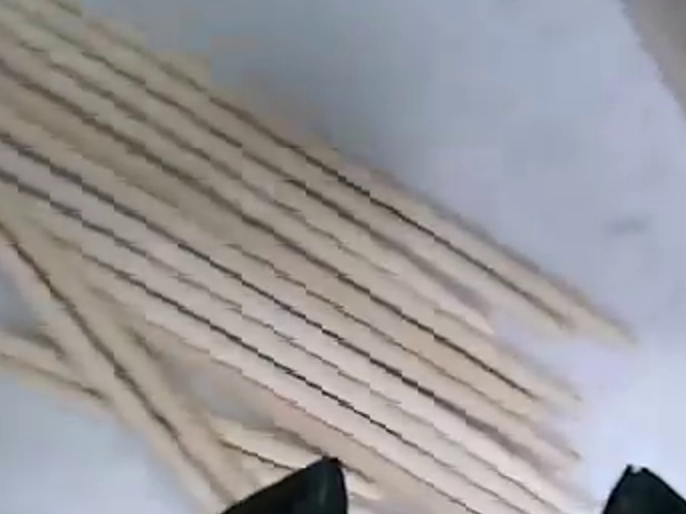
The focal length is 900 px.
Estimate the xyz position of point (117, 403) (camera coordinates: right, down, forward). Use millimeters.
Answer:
(-49, 32, 197)

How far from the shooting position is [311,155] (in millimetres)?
210

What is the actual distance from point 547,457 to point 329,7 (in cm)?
11.8

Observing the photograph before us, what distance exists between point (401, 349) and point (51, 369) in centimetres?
7.7

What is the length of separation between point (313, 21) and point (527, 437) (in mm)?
110

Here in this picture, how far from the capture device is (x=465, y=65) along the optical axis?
0.218 meters

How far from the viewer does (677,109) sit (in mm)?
226

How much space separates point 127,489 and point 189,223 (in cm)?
6.0

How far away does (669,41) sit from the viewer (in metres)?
0.221

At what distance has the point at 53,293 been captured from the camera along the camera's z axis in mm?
196

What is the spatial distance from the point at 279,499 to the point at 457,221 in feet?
0.363

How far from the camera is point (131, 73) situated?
0.672 ft

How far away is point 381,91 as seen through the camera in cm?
21.5

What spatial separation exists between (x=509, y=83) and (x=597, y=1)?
1.22 inches

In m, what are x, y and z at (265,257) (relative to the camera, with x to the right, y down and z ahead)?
(-0.018, 0.000, 0.206)

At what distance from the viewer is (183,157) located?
20.5cm

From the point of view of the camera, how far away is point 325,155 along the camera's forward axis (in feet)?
0.691

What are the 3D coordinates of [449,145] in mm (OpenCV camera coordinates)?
(25, -26, 216)
